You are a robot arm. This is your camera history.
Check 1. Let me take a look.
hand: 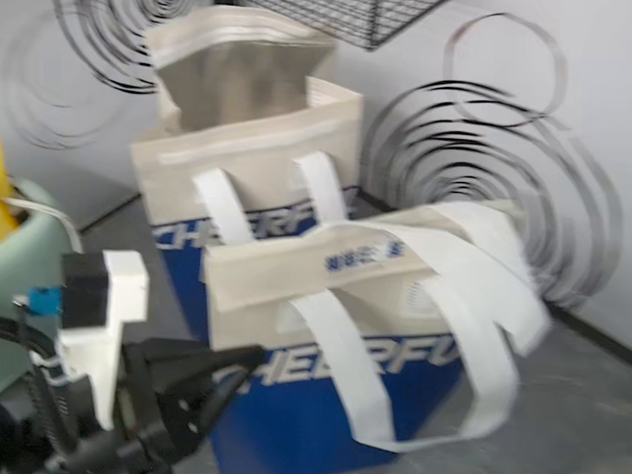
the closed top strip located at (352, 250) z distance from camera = 285 millimeters.
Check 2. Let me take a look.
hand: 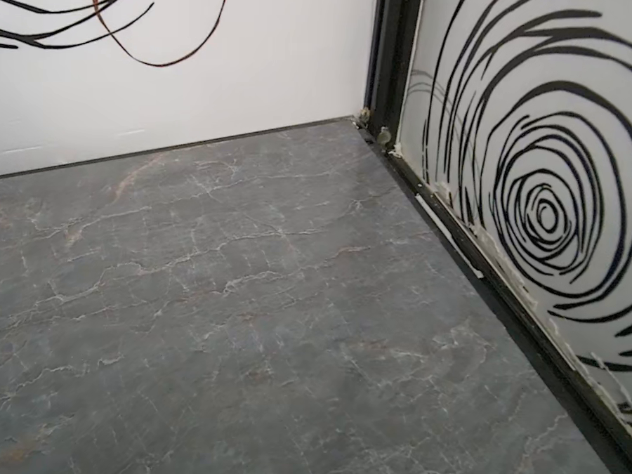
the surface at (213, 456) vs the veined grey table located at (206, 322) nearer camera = The surface at (213, 456).
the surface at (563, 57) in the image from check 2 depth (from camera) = 328 millimeters.
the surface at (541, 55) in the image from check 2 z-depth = 343 millimeters.
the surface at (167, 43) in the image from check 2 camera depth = 430 millimeters.
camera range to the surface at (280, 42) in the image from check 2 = 465 millimeters.
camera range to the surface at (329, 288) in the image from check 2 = 325 millimeters.
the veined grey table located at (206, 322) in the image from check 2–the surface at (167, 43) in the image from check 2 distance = 271 millimeters.
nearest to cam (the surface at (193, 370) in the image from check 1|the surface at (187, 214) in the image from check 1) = The surface at (193, 370) in the image from check 1.
